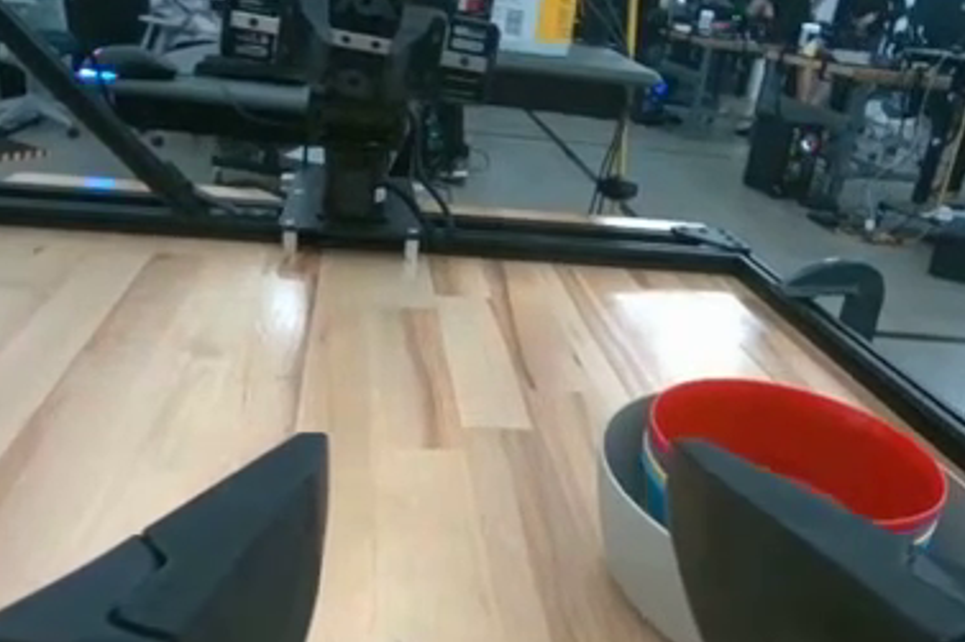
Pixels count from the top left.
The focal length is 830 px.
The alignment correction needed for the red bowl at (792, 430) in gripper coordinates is 16 cm right and 13 cm down.
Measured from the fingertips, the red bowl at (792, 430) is 34 cm away.
